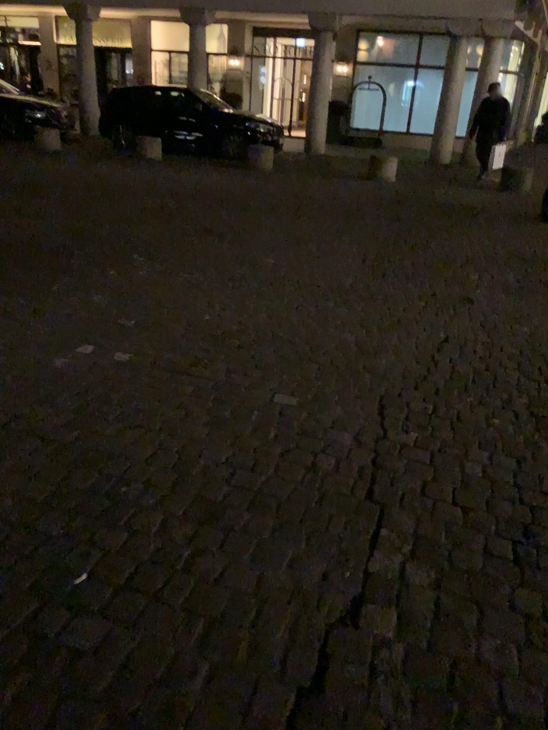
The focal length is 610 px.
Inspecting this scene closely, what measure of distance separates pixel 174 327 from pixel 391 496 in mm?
1732

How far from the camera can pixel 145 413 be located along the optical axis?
8.02 ft

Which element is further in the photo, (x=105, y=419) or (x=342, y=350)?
(x=342, y=350)

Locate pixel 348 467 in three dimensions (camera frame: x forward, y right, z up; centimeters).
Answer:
(219, 27, -40)

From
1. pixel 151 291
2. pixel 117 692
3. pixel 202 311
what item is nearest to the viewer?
pixel 117 692

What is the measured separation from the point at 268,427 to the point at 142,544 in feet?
2.63

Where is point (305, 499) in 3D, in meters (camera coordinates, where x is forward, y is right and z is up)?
(2.01, 0.11, -0.47)

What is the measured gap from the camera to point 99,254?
4.65 metres

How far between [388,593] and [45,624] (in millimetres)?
879

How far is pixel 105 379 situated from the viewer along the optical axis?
2.70 metres

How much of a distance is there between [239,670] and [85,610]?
42 centimetres

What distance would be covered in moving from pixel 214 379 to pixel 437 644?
1.58 m

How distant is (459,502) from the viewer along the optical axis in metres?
2.06

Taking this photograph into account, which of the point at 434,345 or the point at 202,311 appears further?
the point at 202,311

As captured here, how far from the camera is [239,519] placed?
1883mm

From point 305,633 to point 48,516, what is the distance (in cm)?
85

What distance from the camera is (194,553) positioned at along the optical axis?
68.0 inches

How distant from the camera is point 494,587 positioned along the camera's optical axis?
5.55 feet

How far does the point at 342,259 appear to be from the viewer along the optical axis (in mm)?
4980

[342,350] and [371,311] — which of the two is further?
[371,311]

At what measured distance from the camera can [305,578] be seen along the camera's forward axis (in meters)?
1.67

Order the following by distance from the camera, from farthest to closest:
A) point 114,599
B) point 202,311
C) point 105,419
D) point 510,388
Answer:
point 202,311 > point 510,388 > point 105,419 > point 114,599

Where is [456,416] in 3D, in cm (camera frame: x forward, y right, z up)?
(263, 80, -26)
